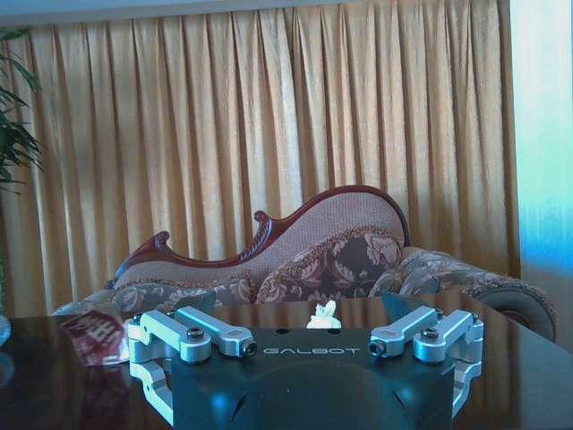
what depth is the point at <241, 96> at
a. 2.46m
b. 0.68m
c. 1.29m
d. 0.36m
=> a
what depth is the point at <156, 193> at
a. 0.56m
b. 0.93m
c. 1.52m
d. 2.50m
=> d
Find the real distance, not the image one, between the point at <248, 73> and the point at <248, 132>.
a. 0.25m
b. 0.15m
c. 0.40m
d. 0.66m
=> c
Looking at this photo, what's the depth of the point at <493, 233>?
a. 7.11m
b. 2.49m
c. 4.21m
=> b
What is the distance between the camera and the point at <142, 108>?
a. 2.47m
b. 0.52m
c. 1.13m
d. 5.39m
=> a
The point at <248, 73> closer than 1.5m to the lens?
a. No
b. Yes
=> a
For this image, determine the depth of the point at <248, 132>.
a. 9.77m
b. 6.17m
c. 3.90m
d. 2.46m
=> d
